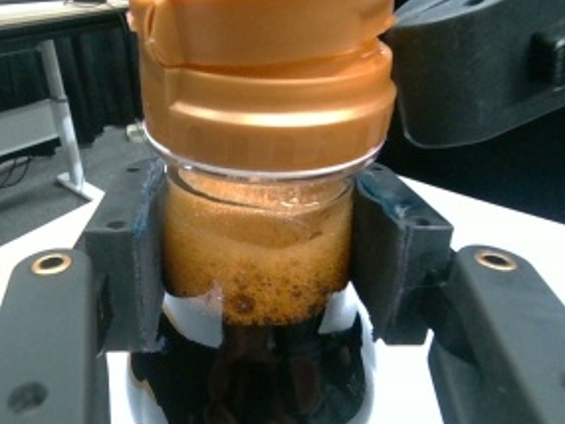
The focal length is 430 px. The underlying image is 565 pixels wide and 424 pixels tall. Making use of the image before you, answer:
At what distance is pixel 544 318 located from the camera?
7.2 centimetres

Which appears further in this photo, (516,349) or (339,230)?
(339,230)

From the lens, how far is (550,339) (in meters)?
0.068

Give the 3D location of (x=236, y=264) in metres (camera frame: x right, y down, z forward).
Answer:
(-0.009, 0.010, 0.085)

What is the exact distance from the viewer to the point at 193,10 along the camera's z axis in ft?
0.215

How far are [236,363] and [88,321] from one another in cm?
3.7

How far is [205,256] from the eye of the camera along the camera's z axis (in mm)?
86

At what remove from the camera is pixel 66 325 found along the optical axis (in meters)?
0.060

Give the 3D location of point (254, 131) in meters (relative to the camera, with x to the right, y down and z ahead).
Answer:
(-0.005, -0.013, 0.071)

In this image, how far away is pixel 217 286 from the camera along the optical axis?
8.7cm

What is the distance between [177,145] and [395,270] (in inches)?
1.89

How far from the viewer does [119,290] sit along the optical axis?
0.079 meters

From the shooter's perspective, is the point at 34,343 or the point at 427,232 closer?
the point at 34,343

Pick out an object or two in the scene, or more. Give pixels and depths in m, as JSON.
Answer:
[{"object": "orange cap", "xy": [264, 78], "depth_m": 0.070}]

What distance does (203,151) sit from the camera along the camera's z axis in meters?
0.074
